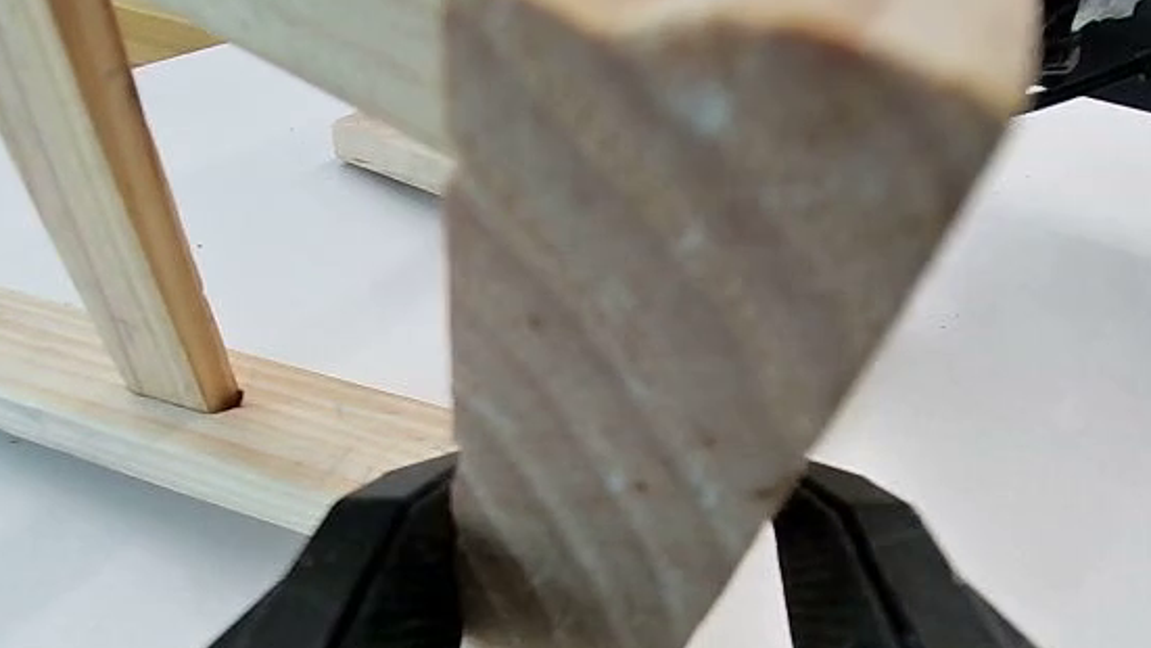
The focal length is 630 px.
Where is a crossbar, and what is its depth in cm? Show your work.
Location: (109, 216)
Endpoints: (21, 176), (146, 124)
Size in pixels = √((146 − 21)² + (176 − 124)²) = 135 px
Physical size ≈ 2.7 cm
Depth = focal length × physical size / size in pixels = 630 × 2.7 / 135 = 12.6 cm
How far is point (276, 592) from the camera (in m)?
0.062
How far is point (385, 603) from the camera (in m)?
0.063
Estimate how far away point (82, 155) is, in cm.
11.9
